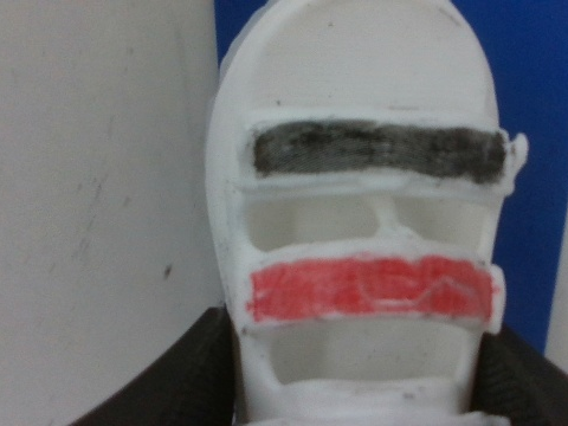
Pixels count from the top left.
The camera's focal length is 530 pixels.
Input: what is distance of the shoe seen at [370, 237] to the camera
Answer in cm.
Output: Its depth is about 10 centimetres.
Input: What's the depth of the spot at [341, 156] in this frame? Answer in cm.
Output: The camera is 9 centimetres from the spot at [341, 156].
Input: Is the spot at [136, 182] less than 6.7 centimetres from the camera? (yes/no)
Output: no
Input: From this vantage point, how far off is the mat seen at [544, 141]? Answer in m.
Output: It's roughly 0.16 metres from the lens.
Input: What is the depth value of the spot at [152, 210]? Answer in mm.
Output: The spot at [152, 210] sits about 165 millimetres away.
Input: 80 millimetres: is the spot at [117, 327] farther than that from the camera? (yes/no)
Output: yes
